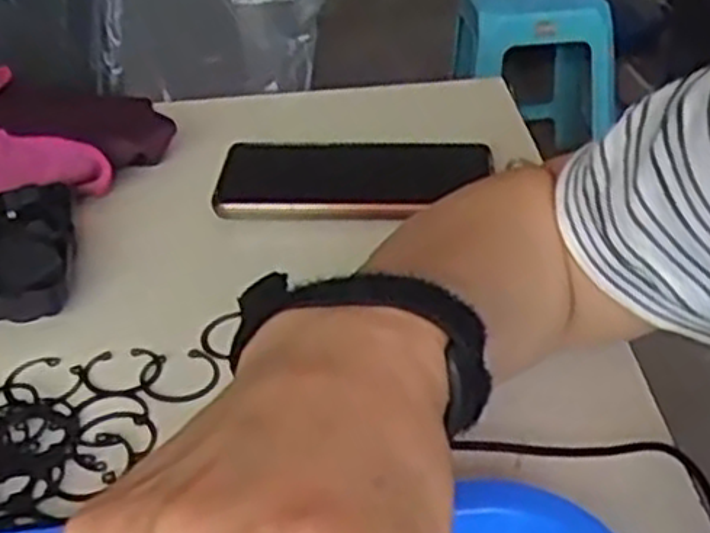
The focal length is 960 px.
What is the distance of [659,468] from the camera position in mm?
365

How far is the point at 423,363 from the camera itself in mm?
236

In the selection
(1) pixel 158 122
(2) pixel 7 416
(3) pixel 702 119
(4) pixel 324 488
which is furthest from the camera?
(1) pixel 158 122

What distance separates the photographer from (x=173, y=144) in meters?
0.625

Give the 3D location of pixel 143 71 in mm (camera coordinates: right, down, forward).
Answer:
(-187, -172, 850)

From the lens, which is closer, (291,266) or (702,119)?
(702,119)

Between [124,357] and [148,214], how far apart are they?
0.132 metres

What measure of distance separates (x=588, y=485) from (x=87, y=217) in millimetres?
337

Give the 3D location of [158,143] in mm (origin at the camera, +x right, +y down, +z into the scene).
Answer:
(-125, -79, 613)

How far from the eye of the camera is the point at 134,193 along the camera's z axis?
58.9 cm

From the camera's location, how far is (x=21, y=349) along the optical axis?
475mm

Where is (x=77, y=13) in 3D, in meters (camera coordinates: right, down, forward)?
(-0.242, -0.220, 0.839)

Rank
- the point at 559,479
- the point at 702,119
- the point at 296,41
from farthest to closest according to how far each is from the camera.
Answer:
the point at 296,41
the point at 559,479
the point at 702,119

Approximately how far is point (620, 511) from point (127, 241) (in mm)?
311

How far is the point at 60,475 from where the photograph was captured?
15.48 inches

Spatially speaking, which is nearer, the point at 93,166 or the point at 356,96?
the point at 93,166

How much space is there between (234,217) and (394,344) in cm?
33.2

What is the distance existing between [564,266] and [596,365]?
0.094 meters

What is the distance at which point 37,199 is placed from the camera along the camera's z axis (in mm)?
548

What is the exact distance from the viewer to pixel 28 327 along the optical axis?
48.5cm

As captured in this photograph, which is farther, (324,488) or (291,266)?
(291,266)

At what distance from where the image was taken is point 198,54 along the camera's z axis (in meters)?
0.914

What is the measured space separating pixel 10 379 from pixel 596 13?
4.883ft
